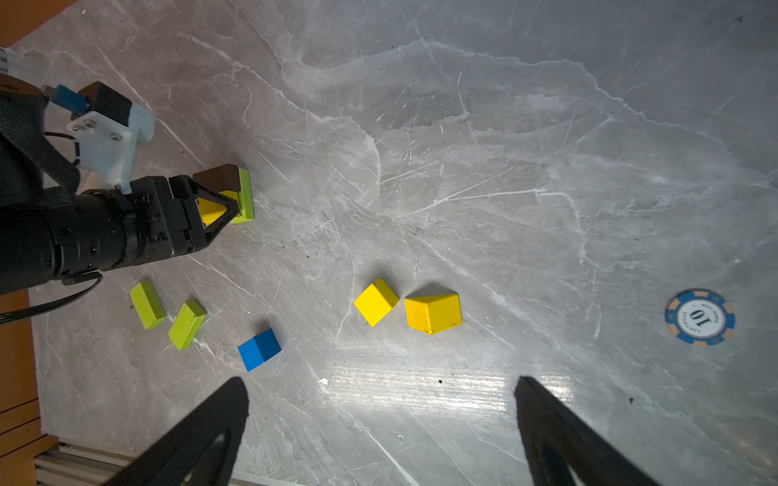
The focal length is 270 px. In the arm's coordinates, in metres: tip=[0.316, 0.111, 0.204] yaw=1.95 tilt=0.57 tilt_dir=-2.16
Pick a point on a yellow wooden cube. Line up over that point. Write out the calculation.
Yellow wooden cube: pixel (433, 312)
Where the gripper would land: (442, 287)
Gap right in the picture ~ -0.004 m
Gap up in the picture ~ -0.019 m
Picture right, in the arm's axes = (cos(yaw), sin(yaw)) = (cos(1.95), sin(1.95)) = (-0.370, 0.929)
Picture up, in the arm's axes = (-sin(yaw), cos(yaw)) = (-0.929, -0.370)
Move = gap right * picture right + gap up * picture up = -0.004 * (-0.370, 0.929) + (-0.019) * (-0.929, -0.370) = (0.019, 0.003) m
Goal = tip + move = (0.316, 0.111) + (0.019, 0.003) = (0.335, 0.114) m
Length of the move = sqrt(0.019**2 + 0.003**2) = 0.019 m
Lined up to begin with (within 0.02 m)? 0.019 < 0.02, so yes
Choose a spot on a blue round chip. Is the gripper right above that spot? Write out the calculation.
Blue round chip: pixel (698, 314)
Where the gripper would land: (442, 287)
Gap right in the picture ~ 0.195 m
Gap up in the picture ~ -0.008 m
Picture right, in the arm's axes = (cos(yaw), sin(yaw)) = (cos(1.95), sin(1.95)) = (-0.370, 0.929)
Picture up, in the arm's axes = (-sin(yaw), cos(yaw)) = (-0.929, -0.370)
Move = gap right * picture right + gap up * picture up = 0.195 * (-0.370, 0.929) + (-0.008) * (-0.929, -0.370) = (-0.065, 0.184) m
Goal = tip + move = (0.316, 0.111) + (-0.065, 0.184) = (0.251, 0.295) m
Length of the move = sqrt((-0.065)**2 + 0.184**2) = 0.195 m
Lined up (within 0.02 m)? 0.195 >= 0.02, so no
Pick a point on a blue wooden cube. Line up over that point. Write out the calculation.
Blue wooden cube: pixel (260, 348)
Where the gripper would land: (442, 287)
Gap right in the picture ~ -0.202 m
Gap up in the picture ~ -0.075 m
Picture right, in the arm's axes = (cos(yaw), sin(yaw)) = (cos(1.95), sin(1.95)) = (-0.370, 0.929)
Picture up, in the arm's axes = (-sin(yaw), cos(yaw)) = (-0.929, -0.370)
Move = gap right * picture right + gap up * picture up = -0.202 * (-0.370, 0.929) + (-0.075) * (-0.929, -0.370) = (0.144, -0.160) m
Goal = tip + move = (0.316, 0.111) + (0.144, -0.160) = (0.460, -0.049) m
Length of the move = sqrt(0.144**2 + (-0.160)**2) = 0.215 m
Lined up to begin with (within 0.02 m)? 0.215 >= 0.02, so no
